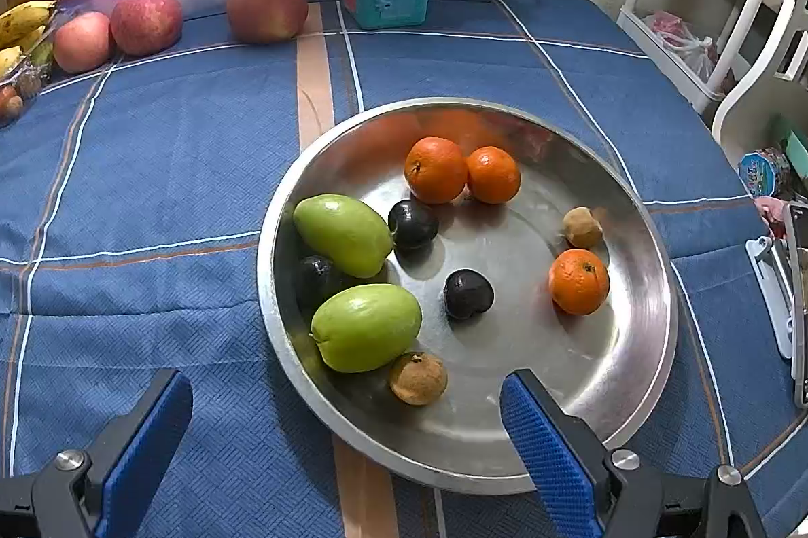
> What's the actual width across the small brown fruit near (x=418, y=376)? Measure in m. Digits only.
0.026
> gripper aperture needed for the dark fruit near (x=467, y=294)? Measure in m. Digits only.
0.026
